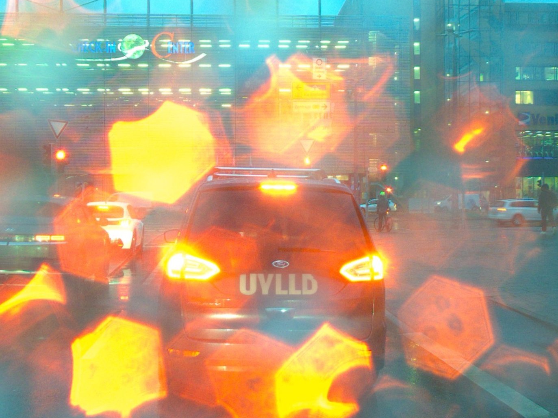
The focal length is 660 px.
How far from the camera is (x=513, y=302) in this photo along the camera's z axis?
9.73 m

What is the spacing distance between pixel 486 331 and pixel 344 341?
4118 mm

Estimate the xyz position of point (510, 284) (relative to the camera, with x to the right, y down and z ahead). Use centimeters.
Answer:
(391, 122, 1118)

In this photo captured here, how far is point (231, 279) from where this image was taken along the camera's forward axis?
15.2ft

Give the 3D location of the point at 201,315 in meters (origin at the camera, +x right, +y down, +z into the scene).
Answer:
(-0.55, 0.72, 4.62)

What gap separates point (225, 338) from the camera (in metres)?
4.63

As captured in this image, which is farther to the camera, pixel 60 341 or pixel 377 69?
pixel 377 69

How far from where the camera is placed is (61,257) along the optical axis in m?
9.75

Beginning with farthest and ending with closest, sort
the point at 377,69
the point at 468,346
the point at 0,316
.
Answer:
1. the point at 377,69
2. the point at 0,316
3. the point at 468,346

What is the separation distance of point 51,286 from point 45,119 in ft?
55.7

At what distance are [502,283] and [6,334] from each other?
7.96 metres

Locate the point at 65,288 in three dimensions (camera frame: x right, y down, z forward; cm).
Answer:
(-318, 113, 973)

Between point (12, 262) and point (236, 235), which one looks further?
point (12, 262)

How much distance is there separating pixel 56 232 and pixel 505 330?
6.42 m

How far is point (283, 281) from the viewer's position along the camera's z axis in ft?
15.5

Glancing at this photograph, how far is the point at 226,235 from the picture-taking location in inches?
186

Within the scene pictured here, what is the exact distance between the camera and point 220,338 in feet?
15.2

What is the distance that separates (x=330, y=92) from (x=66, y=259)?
1895 cm

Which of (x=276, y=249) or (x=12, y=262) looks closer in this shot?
(x=276, y=249)

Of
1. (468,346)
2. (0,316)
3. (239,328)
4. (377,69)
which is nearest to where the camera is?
(239,328)

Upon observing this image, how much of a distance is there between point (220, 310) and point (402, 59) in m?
23.6

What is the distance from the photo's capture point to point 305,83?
27.1 m

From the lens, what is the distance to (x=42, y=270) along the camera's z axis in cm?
968
